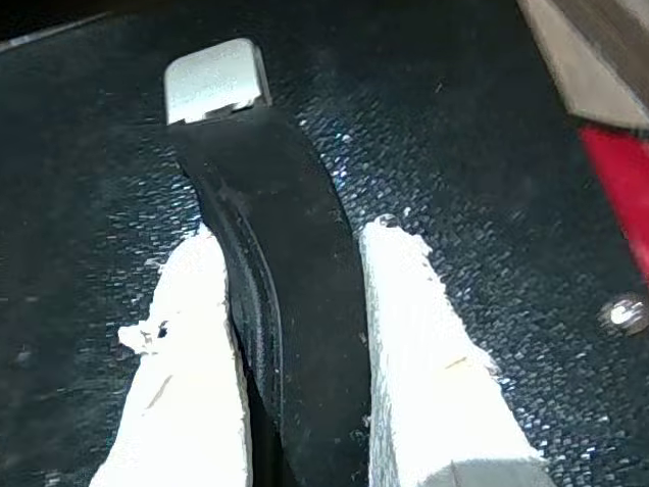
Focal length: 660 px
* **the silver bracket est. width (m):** 0.022
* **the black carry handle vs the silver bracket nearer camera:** black carry handle
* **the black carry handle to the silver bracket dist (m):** 0.045
